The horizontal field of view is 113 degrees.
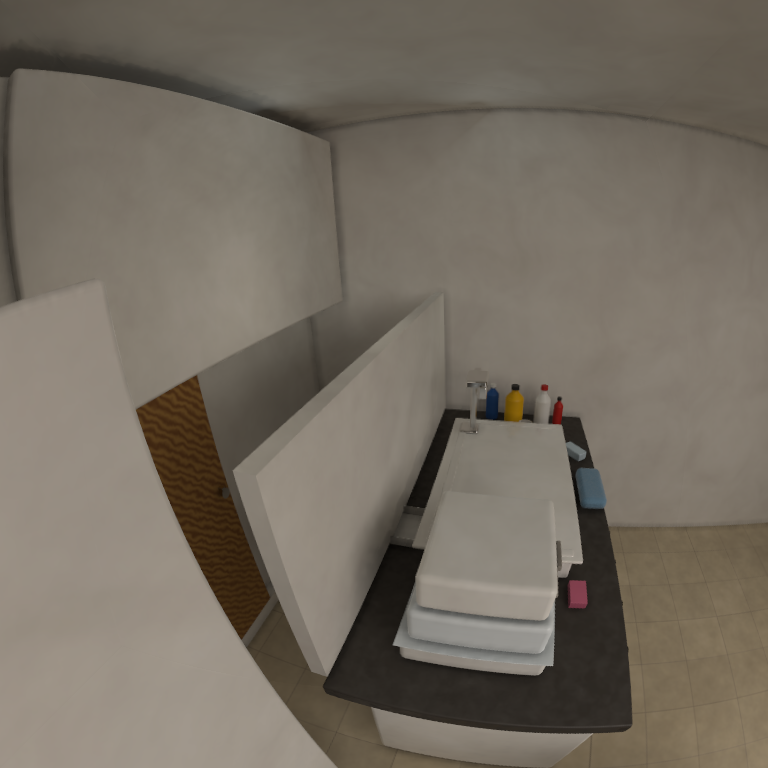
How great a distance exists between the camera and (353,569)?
1035mm

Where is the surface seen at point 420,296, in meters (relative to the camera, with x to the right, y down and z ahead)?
(0.216, -0.518, 2.252)

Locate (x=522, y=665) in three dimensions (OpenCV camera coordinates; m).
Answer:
(0.370, 0.753, 0.801)

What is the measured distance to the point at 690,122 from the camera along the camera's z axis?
1.292 meters

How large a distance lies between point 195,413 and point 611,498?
2.633 meters

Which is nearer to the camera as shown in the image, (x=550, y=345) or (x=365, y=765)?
(x=365, y=765)

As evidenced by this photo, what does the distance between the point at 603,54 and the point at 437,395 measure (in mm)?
1850

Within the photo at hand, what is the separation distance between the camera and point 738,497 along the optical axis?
198.0 cm

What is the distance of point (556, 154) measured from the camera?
1.695 m

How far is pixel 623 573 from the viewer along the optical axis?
1.992 metres

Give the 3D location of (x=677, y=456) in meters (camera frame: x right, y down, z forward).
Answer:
(1.983, 0.490, 2.068)

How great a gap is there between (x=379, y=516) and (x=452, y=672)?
56.6 cm

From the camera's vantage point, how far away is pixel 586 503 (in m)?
1.430

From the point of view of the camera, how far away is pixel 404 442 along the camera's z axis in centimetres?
150.0

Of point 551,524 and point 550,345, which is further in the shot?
point 550,345

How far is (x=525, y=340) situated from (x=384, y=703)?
1.939 m

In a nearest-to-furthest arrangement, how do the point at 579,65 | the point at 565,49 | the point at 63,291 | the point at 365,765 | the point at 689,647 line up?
the point at 63,291 → the point at 565,49 → the point at 579,65 → the point at 365,765 → the point at 689,647

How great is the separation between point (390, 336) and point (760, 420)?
8.616 ft

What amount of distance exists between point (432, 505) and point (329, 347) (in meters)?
1.450

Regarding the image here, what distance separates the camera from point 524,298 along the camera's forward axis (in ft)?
6.773

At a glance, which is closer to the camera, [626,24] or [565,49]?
[626,24]

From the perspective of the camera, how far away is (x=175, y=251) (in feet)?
3.565

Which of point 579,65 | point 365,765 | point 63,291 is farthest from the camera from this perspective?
point 365,765
